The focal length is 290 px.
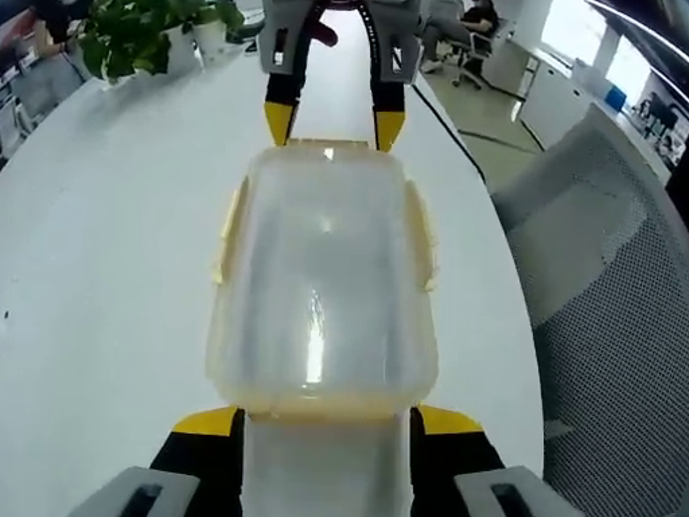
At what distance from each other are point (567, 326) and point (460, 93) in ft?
9.746

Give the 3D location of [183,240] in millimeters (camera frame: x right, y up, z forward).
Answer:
(-146, 18, 231)

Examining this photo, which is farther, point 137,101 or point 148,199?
point 137,101

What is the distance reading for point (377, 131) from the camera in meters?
0.190

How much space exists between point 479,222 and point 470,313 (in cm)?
11.0

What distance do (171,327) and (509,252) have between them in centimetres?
31.9

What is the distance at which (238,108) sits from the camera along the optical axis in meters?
0.364

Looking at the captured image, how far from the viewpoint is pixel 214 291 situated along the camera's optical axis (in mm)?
206

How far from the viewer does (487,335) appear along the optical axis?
0.683 ft

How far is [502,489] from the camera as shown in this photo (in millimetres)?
45

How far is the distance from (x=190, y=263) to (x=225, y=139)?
18.5 cm

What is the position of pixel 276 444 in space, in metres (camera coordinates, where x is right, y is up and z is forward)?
(-0.044, -0.120, 0.152)

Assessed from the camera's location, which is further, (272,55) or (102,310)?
(102,310)

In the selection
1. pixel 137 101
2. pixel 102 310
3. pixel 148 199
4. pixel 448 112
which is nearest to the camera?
pixel 102 310

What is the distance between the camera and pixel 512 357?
199 millimetres

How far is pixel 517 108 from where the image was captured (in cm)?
251.1

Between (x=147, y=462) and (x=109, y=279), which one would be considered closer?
(x=147, y=462)

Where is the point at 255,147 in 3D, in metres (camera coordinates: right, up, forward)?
(-0.105, 0.133, 0.309)

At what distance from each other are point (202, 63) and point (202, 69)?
0.047 ft

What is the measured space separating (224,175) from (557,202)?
0.364 m

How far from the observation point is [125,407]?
0.146m

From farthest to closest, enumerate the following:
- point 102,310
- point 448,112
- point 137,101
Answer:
point 448,112
point 137,101
point 102,310

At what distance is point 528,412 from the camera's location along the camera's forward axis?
172mm
